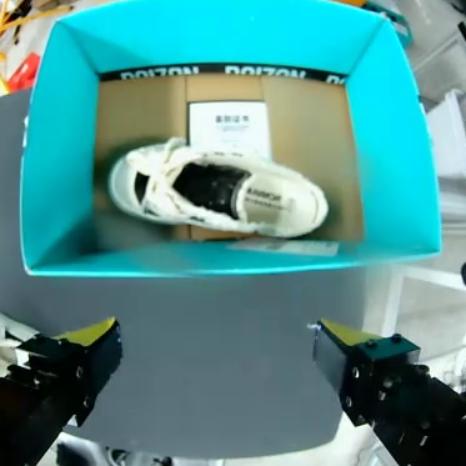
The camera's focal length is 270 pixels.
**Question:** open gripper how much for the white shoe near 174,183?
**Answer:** 7.9cm

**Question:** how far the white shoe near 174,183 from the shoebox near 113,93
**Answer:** 20.0cm

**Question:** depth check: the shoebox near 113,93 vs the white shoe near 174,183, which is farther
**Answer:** the shoebox

